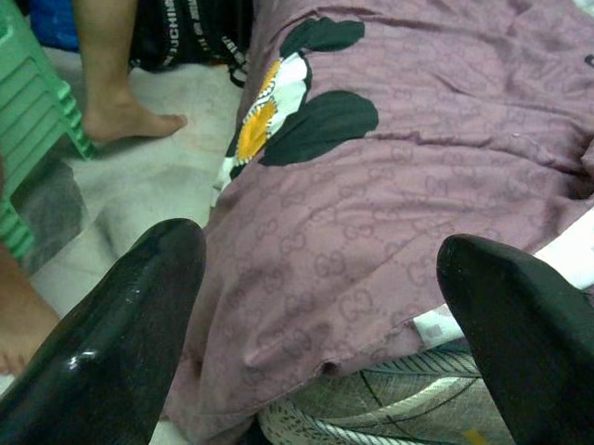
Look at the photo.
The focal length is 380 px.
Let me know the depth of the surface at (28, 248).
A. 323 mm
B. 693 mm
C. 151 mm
B
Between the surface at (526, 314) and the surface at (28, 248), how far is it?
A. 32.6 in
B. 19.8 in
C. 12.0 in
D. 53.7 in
A
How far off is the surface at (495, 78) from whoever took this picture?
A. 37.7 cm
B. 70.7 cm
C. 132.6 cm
A
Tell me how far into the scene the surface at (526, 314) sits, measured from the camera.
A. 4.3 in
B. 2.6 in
B
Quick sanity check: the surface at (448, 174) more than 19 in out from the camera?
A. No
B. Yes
A
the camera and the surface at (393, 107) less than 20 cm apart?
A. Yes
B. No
B
